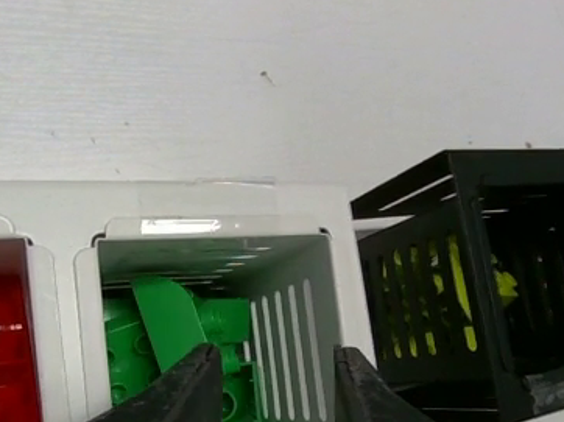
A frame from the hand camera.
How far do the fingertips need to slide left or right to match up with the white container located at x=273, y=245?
left by 0.3 cm

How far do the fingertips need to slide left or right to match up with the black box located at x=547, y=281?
right by 12.8 cm

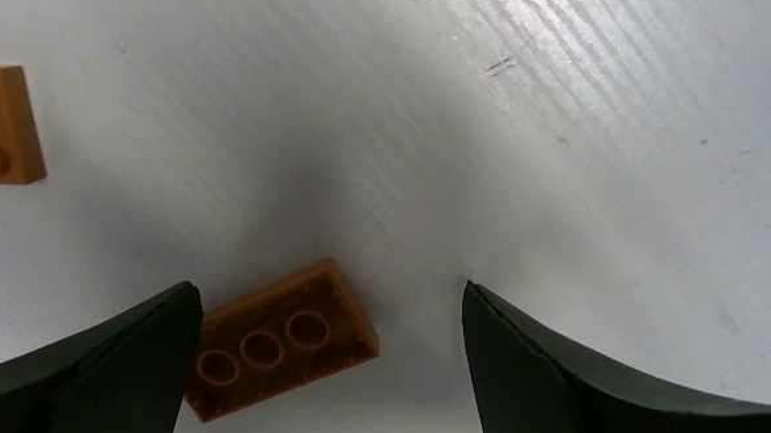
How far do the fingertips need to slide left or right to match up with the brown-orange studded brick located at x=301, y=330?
left by 0.9 cm

